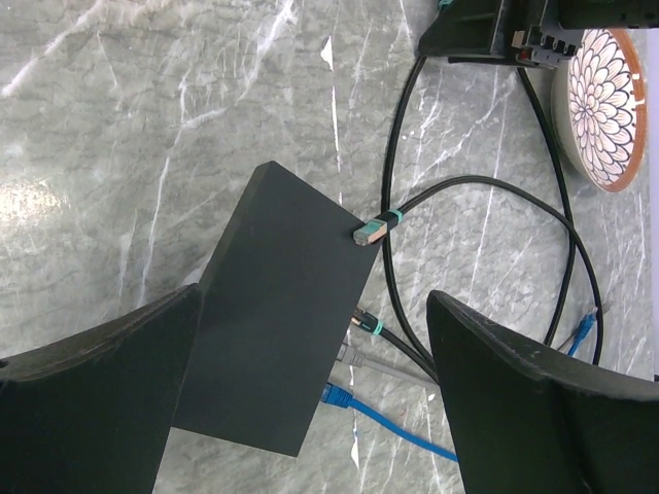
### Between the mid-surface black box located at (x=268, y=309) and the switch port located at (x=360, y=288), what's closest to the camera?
The mid-surface black box

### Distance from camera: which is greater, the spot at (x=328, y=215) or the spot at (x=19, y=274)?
The spot at (x=328, y=215)

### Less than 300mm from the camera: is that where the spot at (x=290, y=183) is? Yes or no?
Yes

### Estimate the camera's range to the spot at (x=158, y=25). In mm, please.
Around 229mm

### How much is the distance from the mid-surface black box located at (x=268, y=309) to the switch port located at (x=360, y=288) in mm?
Around 70mm

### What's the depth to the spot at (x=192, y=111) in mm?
Around 240mm

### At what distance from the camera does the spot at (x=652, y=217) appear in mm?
Around 632mm

